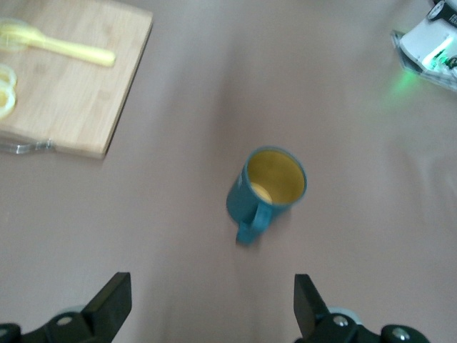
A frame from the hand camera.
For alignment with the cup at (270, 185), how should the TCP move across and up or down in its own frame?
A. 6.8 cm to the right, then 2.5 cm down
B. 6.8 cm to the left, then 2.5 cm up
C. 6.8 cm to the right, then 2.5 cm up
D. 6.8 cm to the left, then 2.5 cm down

C. 6.8 cm to the right, then 2.5 cm up

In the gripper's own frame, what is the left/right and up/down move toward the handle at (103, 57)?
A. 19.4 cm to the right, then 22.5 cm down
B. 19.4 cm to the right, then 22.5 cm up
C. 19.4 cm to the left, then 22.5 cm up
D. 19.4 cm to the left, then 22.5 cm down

C. 19.4 cm to the left, then 22.5 cm up

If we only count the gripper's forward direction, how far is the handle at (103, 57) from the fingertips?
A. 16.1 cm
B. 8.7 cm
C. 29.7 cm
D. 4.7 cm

C. 29.7 cm

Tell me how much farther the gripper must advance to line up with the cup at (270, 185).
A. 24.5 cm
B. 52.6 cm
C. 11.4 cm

A. 24.5 cm

